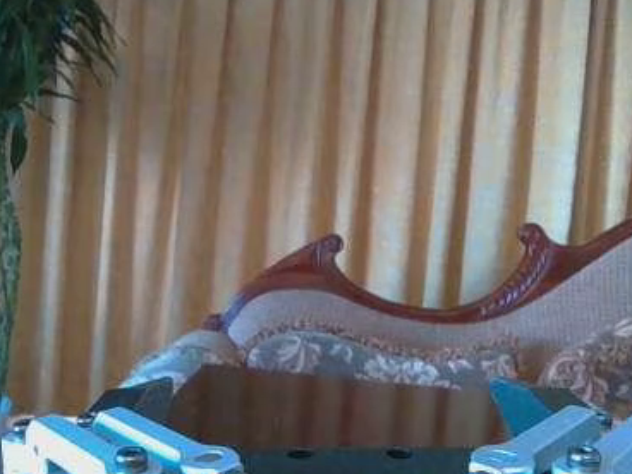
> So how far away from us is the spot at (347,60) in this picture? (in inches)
Close to 95.1 in.
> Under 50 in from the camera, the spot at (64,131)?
No
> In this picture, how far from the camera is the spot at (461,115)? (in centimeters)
Depth: 240.4 cm.
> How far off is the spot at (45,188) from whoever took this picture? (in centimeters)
Its depth is about 248.6 cm.
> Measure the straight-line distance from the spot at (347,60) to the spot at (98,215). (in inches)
My estimate is 42.2 in.
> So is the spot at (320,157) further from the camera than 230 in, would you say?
No
